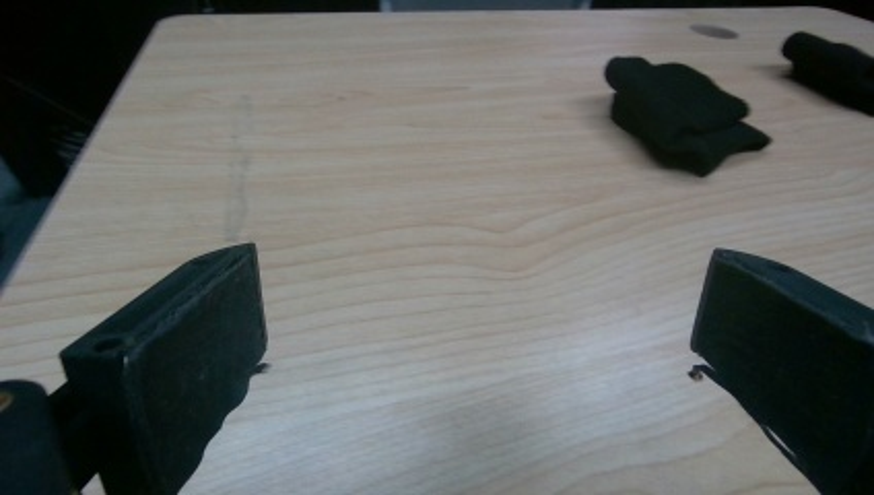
### How wide does the hand have to open to take the black cloth at pixel (675, 108) (millimeters)? Return JSON.
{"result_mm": 91}

### Tell me how far into the scene the black cloth at pixel (675, 108) sits, measured from the camera. I need it in millimeters. Return JSON.
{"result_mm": 259}

